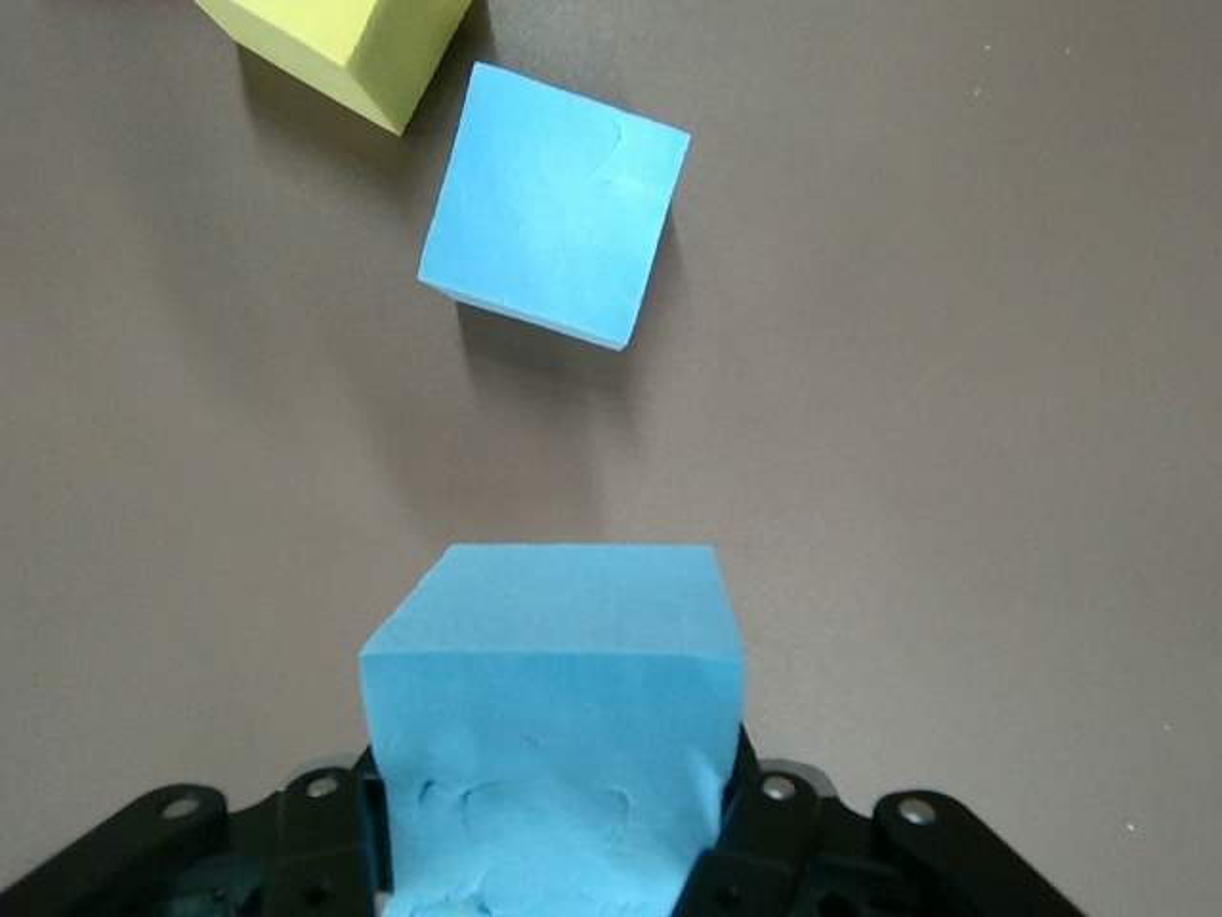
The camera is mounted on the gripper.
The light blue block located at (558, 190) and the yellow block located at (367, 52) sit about 6.4 centimetres from each other.
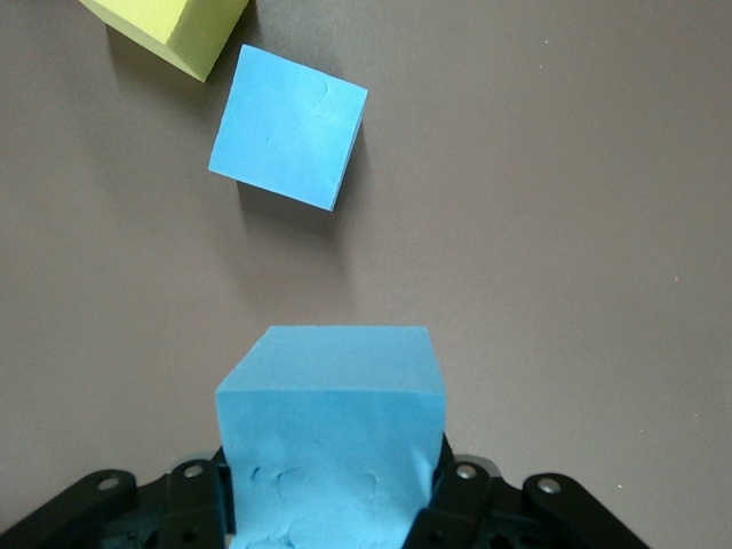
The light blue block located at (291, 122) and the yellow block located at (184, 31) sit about 6.6 centimetres from each other.
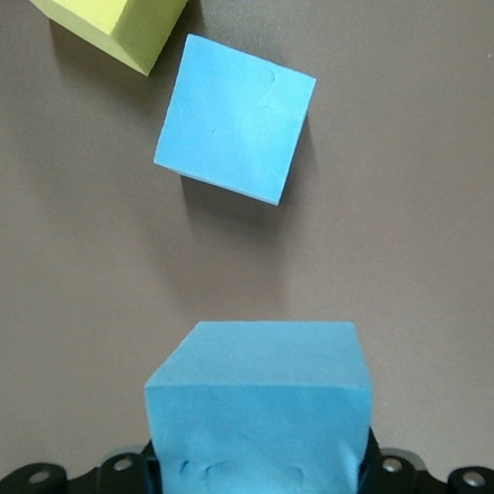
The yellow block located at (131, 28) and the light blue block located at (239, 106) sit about 6.5 centimetres from each other.
